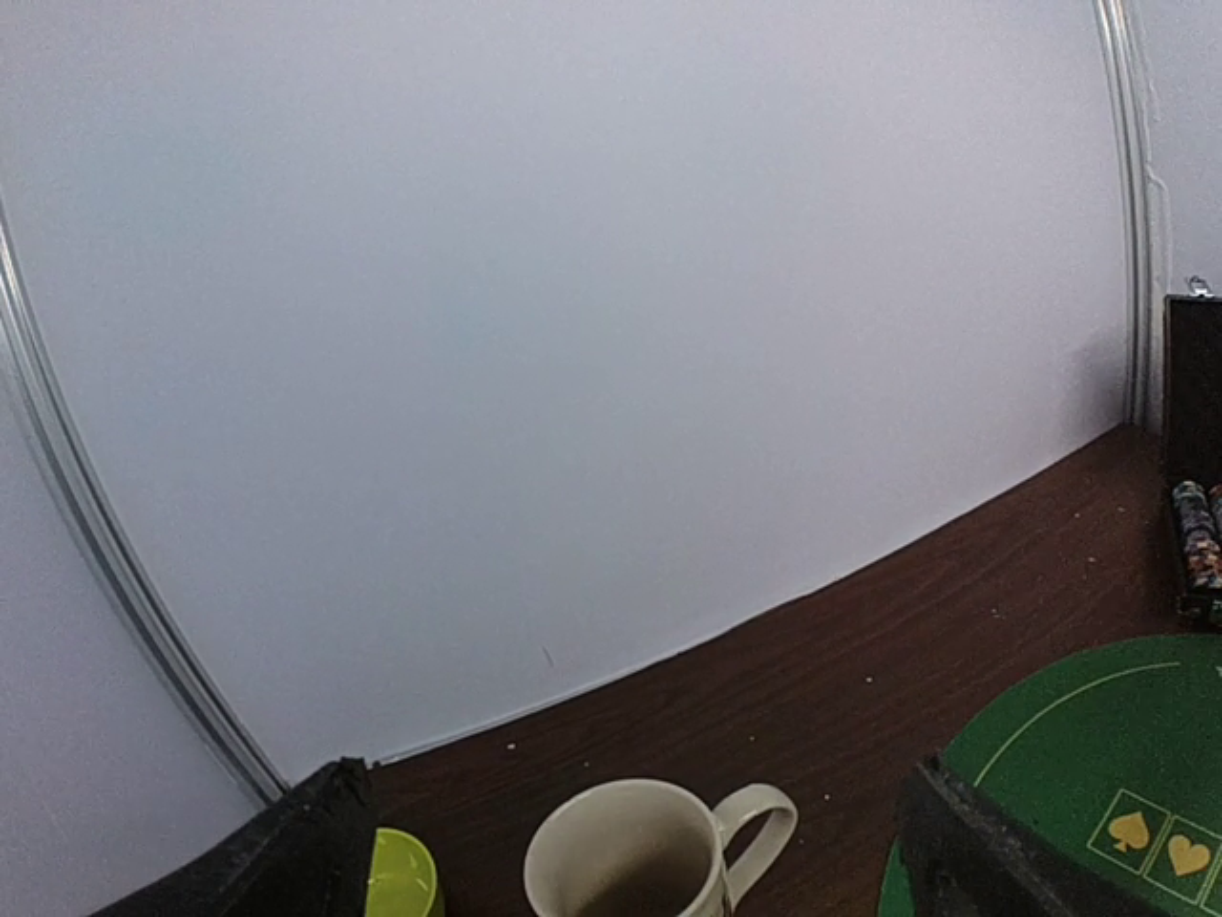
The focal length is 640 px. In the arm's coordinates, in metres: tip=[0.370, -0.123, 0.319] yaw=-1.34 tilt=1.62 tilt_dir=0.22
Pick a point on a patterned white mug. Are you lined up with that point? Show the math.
Patterned white mug: at (634, 849)
Where the gripper would land if lowered vertically: below the image
Offset right in the image ≈ -0.050 m
Offset up in the image ≈ 0.138 m
Image right, in the arm's axes = (cos(yaw), sin(yaw)) = (cos(-1.34), sin(-1.34)) = (0.229, -0.973)
Image up, in the arm's axes = (-sin(yaw), cos(yaw)) = (0.973, 0.229)
Move = offset right * image right + offset up * image up = -0.050 * (0.229, -0.973) + 0.138 * (0.973, 0.229) = (0.123, 0.080) m
Target = tip + move = (0.370, -0.123) + (0.123, 0.080) = (0.493, -0.043) m
Length of the move = sqrt(0.123^2 + 0.080^2) = 0.147 m
Lined up (within 0.02 m)? 0.147 >= 0.02, so no
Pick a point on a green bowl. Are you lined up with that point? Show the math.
Green bowl: at (405, 889)
Where the gripper would land if lowered vertically: below the image
Offset right in the image ≈ -0.235 m
Offset up in the image ≈ 0.166 m
Image right, in the arm's axes = (cos(yaw), sin(yaw)) = (cos(-1.34), sin(-1.34)) = (0.229, -0.973)
Image up, in the arm's axes = (-sin(yaw), cos(yaw)) = (0.973, 0.229)
Move = offset right * image right + offset up * image up = -0.235 * (0.229, -0.973) + 0.166 * (0.973, 0.229) = (0.108, 0.267) m
Target = tip + move = (0.370, -0.123) + (0.108, 0.267) = (0.478, 0.144) m
Length of the move = sqrt(0.108^2 + 0.267^2) = 0.288 m
Lined up (within 0.02 m)? 0.288 >= 0.02, so no
